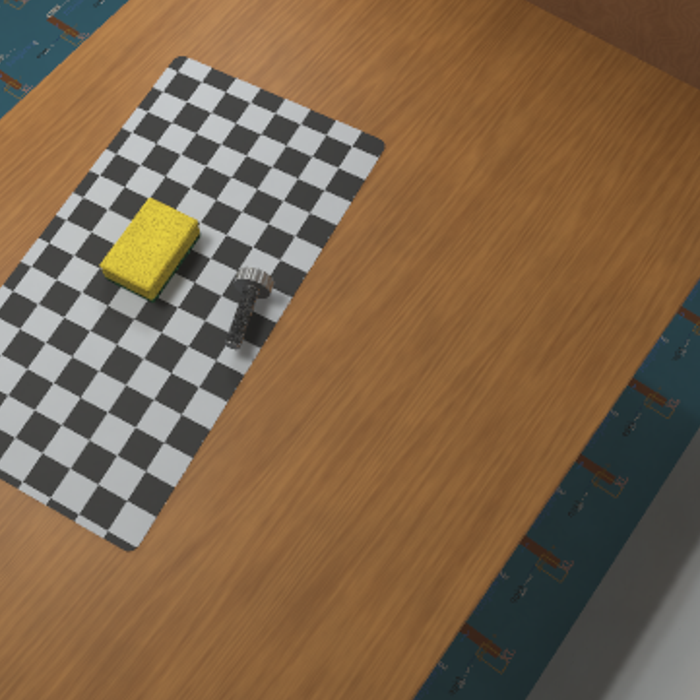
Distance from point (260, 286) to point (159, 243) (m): 0.11
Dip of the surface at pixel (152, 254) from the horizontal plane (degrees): 0
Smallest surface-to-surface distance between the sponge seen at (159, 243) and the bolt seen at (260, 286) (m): 0.06
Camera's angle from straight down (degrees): 24
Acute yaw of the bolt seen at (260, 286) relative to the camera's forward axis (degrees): 11
